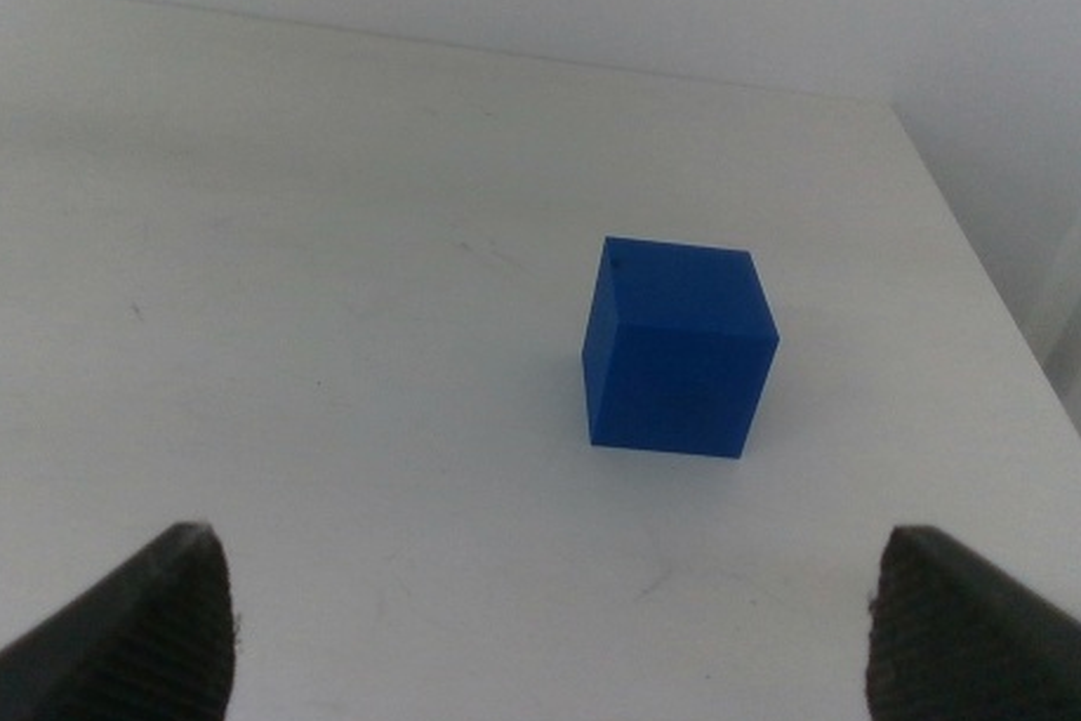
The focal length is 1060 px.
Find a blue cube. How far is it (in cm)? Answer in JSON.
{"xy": [681, 335], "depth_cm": 32.9}
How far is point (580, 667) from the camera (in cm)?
28.7
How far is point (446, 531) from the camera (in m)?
0.32
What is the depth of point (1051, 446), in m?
0.39
